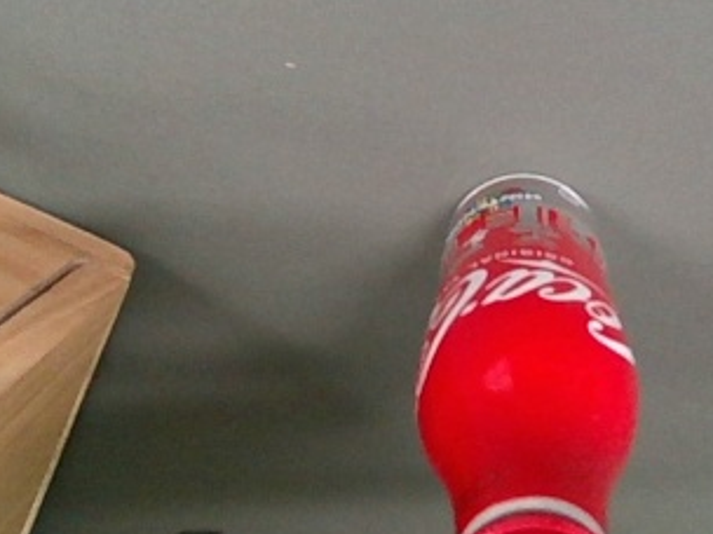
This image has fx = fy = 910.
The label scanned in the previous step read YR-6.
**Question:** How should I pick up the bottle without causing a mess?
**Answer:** Grip it gently but firmly around the body and keep it upright, without squeezing hard or shaking it.

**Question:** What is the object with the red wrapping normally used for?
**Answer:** It is normally used for holding a soft drink.

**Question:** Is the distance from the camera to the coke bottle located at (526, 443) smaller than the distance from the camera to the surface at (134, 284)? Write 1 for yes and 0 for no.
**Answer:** 1

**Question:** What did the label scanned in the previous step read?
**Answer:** The scanned label read YR-6.

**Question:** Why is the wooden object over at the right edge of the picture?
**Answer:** The wooden object is actually at the left edge of the picture, not the right.

